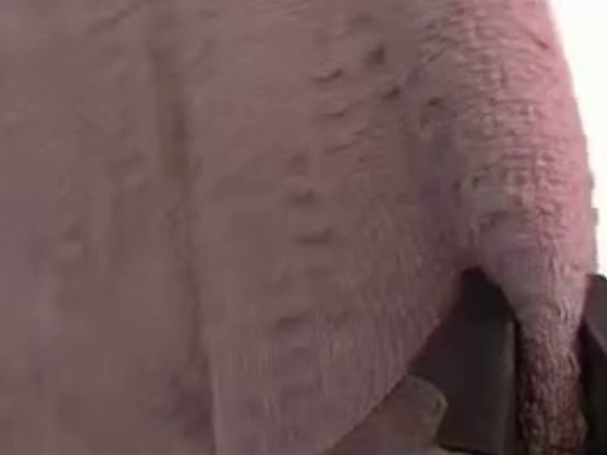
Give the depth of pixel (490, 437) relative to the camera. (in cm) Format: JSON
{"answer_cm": 6.2}
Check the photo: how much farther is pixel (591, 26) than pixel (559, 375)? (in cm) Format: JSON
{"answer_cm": 13.3}
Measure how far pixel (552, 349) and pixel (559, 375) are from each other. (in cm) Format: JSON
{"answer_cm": 0.3}
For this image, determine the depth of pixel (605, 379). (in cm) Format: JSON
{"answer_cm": 7.2}
